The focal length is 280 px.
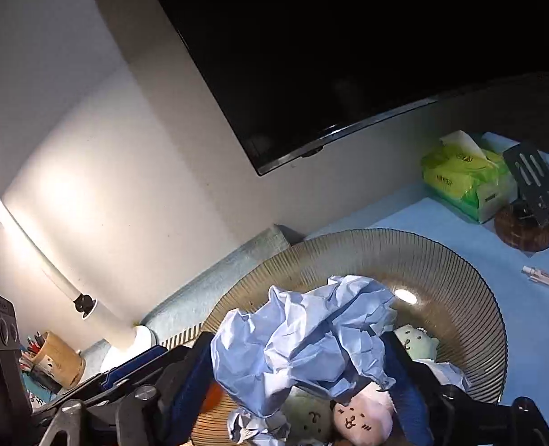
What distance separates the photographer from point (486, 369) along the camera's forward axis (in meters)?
0.125

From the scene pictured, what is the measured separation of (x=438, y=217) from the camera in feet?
1.148

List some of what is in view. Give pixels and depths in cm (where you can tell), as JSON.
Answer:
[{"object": "pencil cup", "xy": [56, 359]}, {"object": "ribbed brown glass bowl", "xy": [463, 269]}, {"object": "blue tray", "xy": [539, 319]}, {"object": "green tissue pack", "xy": [467, 175], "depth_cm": 30.8}]

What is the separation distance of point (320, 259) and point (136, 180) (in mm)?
311

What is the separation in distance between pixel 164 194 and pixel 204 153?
93 mm

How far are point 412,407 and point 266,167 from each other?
0.904ft

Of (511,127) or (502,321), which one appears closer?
(502,321)

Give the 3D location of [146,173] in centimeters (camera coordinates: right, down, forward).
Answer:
(-20.2, -8.3, 40.2)

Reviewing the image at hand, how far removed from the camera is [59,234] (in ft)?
1.331

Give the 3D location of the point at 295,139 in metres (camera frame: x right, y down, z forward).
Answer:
(0.022, -0.094, 0.300)

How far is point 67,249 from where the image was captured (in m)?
0.420

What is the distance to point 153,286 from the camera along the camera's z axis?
0.476m

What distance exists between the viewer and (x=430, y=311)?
20.9 cm

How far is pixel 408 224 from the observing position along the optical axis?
1.214 feet

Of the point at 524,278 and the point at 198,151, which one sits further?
the point at 198,151

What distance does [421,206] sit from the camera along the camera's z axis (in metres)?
0.386

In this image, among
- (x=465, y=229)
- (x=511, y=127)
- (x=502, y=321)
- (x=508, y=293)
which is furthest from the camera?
(x=511, y=127)

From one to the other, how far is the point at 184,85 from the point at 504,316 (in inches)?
18.88
